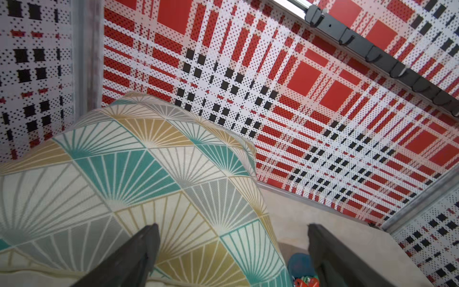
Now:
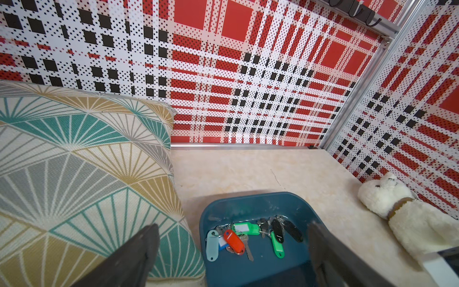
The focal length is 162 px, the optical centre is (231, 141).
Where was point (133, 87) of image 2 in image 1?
[234, 123]
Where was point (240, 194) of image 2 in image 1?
[305, 251]
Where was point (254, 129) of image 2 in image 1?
[316, 186]
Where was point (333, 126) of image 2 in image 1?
[404, 211]
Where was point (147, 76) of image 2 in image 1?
[248, 119]
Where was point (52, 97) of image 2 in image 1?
[205, 127]
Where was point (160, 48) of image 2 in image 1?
[267, 102]
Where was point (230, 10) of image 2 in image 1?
[334, 87]
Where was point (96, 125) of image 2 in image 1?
[234, 158]
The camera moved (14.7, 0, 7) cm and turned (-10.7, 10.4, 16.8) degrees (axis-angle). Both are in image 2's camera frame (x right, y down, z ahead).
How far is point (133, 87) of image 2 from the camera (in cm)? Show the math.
Match in image 1: (234, 123)
Lens distortion: small
Corrected for the turn = (234, 123) rotated by (10.7, -10.4, -16.8) degrees = (194, 95)
Parallax in x = 194 - 133 = 61 px
Pixels from centre = 194 - 231 = -37 px
Depth = (focal length × move right - pixels from centre × move ahead) / parallax = (162 × 14.7 - (-37) × 7) / 61 = (2381.4 - (-259)) / 61 = 2640.4 / 61 = 43.3 cm
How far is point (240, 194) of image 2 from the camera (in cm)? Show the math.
Match in image 1: (305, 251)
Lens distortion: small, but non-square pixels can throw off triangulation
Depth ≈ 42.3 cm
